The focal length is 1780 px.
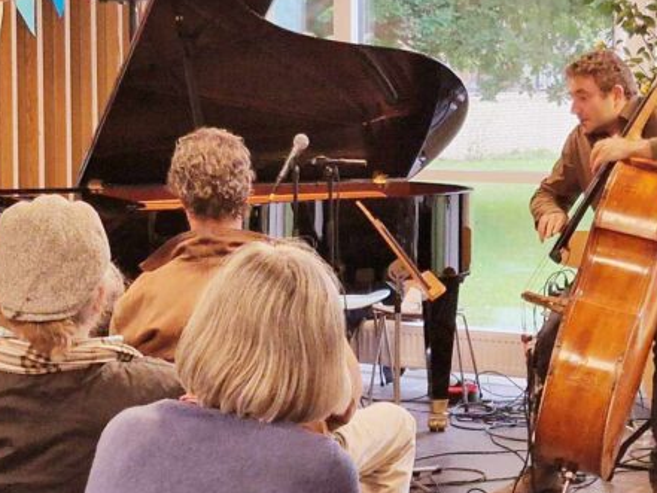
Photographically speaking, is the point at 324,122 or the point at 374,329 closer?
the point at 324,122

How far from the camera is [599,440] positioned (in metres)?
5.85

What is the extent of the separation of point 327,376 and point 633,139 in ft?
12.5

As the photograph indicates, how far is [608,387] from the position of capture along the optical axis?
19.2 ft

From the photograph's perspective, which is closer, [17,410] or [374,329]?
[17,410]

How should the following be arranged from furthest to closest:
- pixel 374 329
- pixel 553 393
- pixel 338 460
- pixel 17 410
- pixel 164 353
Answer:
pixel 374 329 > pixel 553 393 > pixel 164 353 > pixel 17 410 > pixel 338 460

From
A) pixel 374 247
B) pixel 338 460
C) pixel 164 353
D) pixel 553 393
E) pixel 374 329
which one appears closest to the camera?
pixel 338 460

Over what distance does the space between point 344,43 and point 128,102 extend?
1013 millimetres

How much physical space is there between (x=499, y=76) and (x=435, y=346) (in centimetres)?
231

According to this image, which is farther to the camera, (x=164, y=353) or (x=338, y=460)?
(x=164, y=353)

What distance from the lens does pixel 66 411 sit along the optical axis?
3.07 metres

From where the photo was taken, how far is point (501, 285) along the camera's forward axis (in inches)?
387

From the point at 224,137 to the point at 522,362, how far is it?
5.09 meters

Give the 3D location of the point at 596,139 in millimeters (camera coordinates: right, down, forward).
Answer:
(999, -399, 6632)

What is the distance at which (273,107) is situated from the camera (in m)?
7.50

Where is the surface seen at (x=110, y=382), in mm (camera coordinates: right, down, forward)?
(-380, 237, 3110)

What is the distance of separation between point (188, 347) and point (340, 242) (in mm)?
4720

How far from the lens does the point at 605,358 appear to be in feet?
19.2

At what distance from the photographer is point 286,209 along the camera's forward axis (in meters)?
7.23

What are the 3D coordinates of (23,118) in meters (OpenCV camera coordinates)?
(-1.67, -0.70, 9.73)

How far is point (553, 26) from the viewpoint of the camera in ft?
31.1

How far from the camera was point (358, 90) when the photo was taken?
25.4ft

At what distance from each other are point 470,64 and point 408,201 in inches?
96.4
